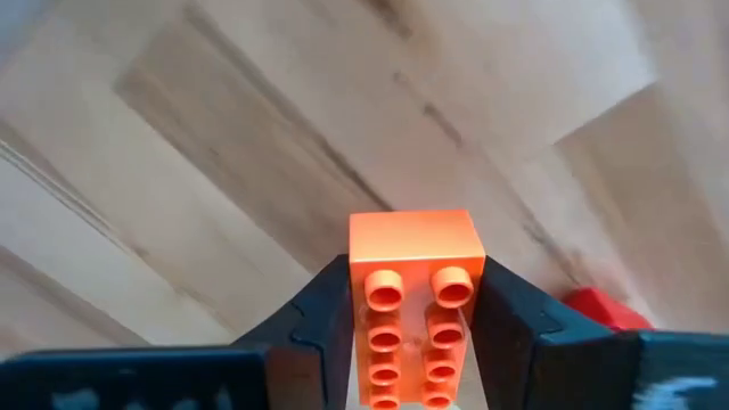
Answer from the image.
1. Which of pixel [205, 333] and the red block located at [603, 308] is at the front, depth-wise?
It's the red block located at [603, 308].
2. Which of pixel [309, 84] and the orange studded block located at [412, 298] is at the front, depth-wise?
It's the orange studded block located at [412, 298].
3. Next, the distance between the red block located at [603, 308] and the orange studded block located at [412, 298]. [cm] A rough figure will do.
approx 9 centimeters
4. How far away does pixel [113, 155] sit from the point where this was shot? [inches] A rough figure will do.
Roughly 5 inches.
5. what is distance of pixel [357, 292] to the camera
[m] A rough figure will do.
Looks like 0.09 meters.
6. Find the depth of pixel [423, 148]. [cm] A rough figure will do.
12 centimeters from the camera.
